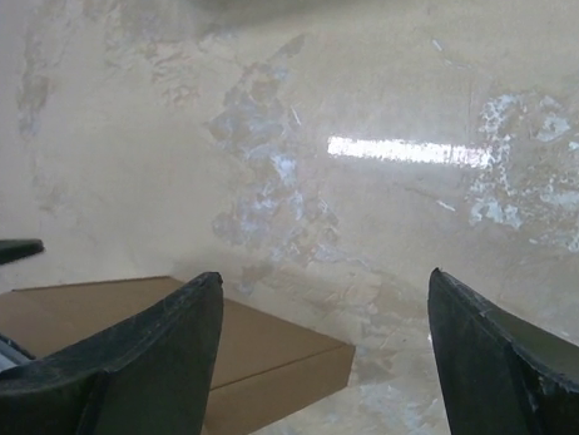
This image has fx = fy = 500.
<question>Give me the range from the camera to the surface at (459, 85).
(1) 286 millimetres
(2) 160 millimetres
(3) 89 millimetres
(4) 513 millimetres</question>
<answer>1</answer>
<question>Give me the range from the camera to the surface at (247, 336).
(1) 313 millimetres
(2) 577 millimetres</question>
<answer>1</answer>
<question>Give me the range from the camera to the surface at (128, 146).
(1) 227 millimetres
(2) 501 millimetres
(3) 337 millimetres</question>
<answer>2</answer>
<question>Give me the range from the camera to the surface at (15, 245).
(1) 63 millimetres
(2) 242 millimetres
(3) 123 millimetres
(4) 32 millimetres</question>
<answer>2</answer>
